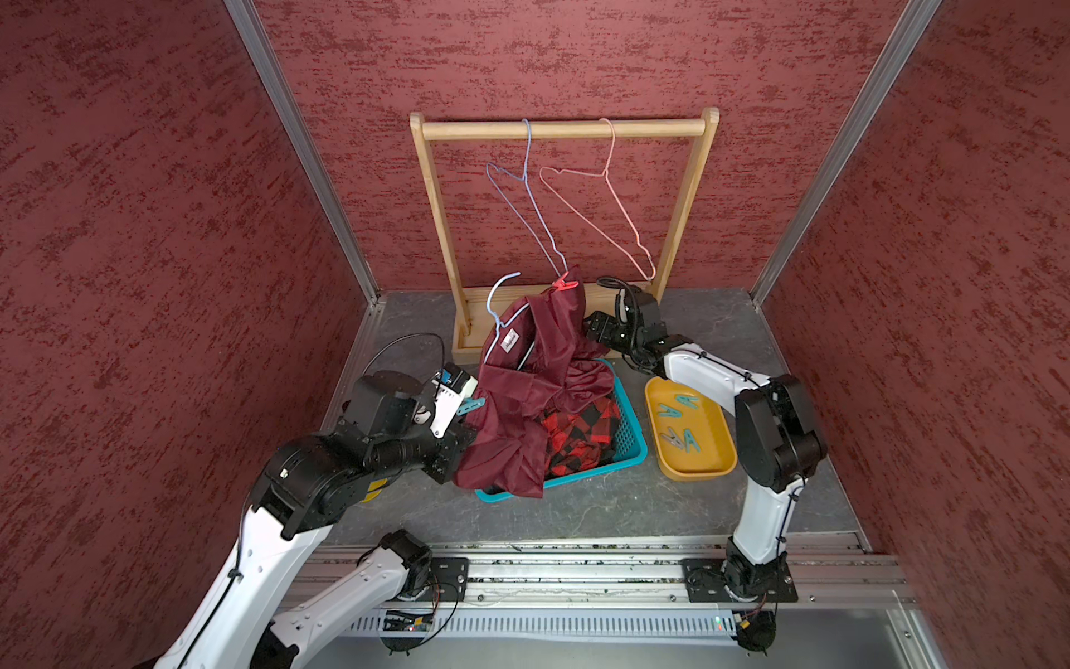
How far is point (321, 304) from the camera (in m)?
1.00
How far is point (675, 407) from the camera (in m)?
0.98
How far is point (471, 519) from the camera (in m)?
0.83
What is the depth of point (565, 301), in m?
0.72
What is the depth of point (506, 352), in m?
0.62
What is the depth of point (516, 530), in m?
0.82
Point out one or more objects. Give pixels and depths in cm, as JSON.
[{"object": "pink wire hanger", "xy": [649, 256], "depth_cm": 77.7}]
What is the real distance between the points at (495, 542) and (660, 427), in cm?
44.7
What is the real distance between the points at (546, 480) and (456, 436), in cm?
30.8
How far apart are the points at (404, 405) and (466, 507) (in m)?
0.49
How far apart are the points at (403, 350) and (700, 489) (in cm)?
81.4
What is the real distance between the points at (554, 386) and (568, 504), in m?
0.26
